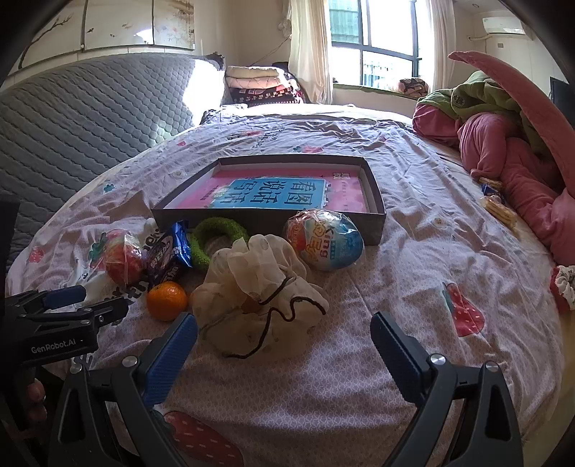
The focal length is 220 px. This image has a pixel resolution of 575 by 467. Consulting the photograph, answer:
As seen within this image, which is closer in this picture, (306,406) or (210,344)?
(306,406)

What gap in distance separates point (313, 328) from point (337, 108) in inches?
61.24

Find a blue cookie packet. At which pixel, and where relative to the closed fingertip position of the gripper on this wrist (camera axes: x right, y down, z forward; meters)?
(168, 254), offset (-0.114, -0.033, 0.064)

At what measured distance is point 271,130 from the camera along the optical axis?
2.212 ft

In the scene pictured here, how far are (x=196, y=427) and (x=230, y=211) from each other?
0.211 metres

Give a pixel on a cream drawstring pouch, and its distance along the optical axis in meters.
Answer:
(258,298), 0.133 meters

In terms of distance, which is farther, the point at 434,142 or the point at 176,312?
the point at 434,142

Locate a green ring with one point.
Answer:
(216, 237)

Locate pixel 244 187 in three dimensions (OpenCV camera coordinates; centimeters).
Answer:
(-6.8, -10.8, 35.8)

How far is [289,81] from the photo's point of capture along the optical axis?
1612 millimetres

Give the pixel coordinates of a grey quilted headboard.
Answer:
(90,119)

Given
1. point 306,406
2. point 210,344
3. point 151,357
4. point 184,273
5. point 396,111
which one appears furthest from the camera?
point 396,111

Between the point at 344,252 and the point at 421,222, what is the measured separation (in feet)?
0.557

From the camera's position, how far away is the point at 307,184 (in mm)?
349

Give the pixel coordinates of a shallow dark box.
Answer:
(377, 215)

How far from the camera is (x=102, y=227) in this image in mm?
286

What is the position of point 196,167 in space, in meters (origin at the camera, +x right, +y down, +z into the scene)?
(-0.208, -0.198, 0.463)

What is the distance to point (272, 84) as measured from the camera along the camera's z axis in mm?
1518

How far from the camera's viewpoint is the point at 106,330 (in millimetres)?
154

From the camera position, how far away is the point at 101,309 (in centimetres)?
12.4

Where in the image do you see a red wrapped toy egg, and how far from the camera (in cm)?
(124,254), 17.5 cm

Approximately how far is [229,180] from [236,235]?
0.219 m

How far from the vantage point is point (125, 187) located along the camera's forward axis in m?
0.418
